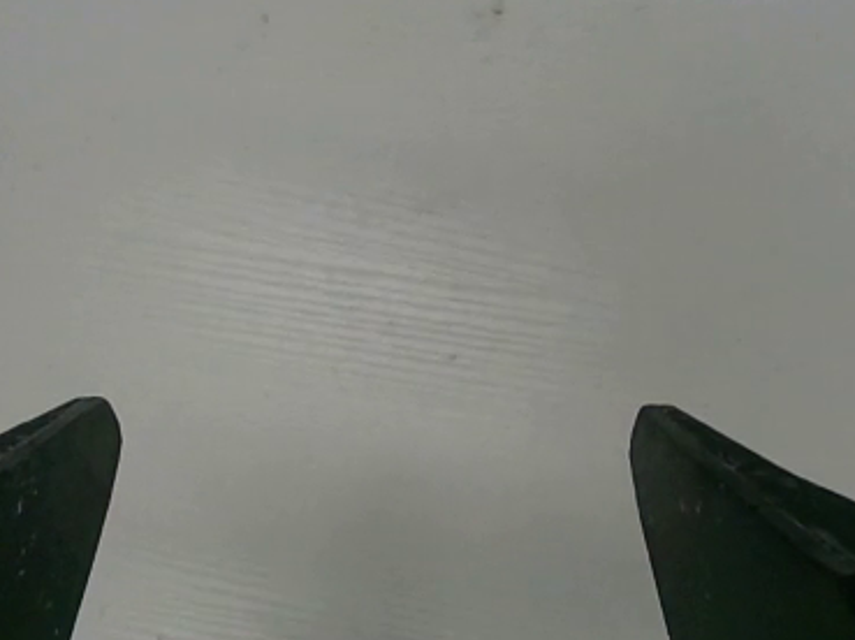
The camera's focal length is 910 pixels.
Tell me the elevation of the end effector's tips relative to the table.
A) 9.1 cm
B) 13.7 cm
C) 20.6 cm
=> C) 20.6 cm
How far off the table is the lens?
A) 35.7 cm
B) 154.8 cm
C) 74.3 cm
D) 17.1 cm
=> A) 35.7 cm
